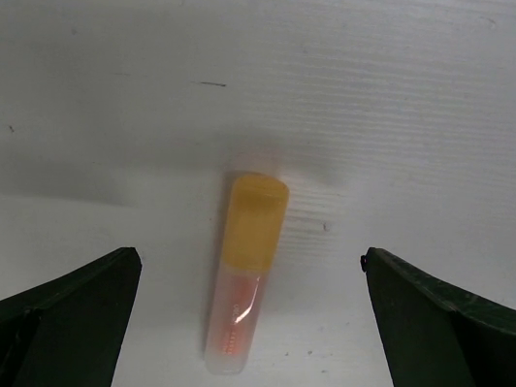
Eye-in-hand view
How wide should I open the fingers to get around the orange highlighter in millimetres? about 23 millimetres
